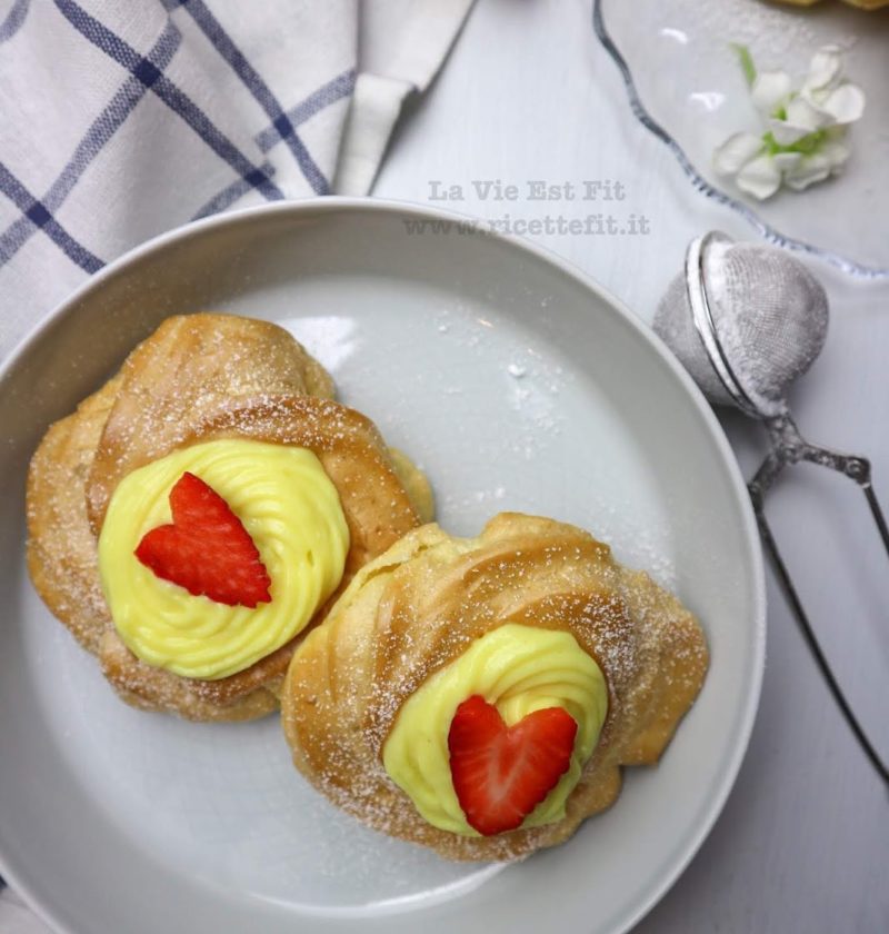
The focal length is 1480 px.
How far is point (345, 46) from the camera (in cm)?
43.0
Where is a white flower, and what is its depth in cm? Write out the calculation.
Location: (793, 127)
Endpoints: (740, 188), (841, 51)
Apparent size = sqrt((841 - 740)**2 + (188 - 51)**2) = 170 px
True size ~ 4.9 cm
Distance from the camera = focal length * true size / apparent size = 1480 * 4.9 / 170 = 42.7 cm
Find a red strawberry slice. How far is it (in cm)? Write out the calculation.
Location: (506, 762)
Endpoints: (463, 813), (557, 707)
Apparent size = sqrt((557 - 463)**2 + (813 - 707)**2) = 142 px
True size ~ 3.4 cm
Distance from the camera = focal length * true size / apparent size = 1480 * 3.4 / 142 = 35.4 cm
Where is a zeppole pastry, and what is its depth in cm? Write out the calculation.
Location: (491, 687)
Endpoints: (288, 741), (701, 631)
Apparent size = sqrt((701 - 288)**2 + (741 - 631)**2) = 427 px
True size ~ 10.9 cm
Distance from the camera = focal length * true size / apparent size = 1480 * 10.9 / 427 = 37.8 cm
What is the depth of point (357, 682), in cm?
37.9
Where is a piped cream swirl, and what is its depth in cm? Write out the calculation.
Location: (275, 528)
Endpoints: (121, 637), (328, 477)
Apparent size = sqrt((328 - 121)**2 + (637 - 477)**2) = 262 px
True size ~ 6.7 cm
Distance from the camera = focal length * true size / apparent size = 1480 * 6.7 / 262 = 37.8 cm
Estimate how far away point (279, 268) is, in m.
0.429
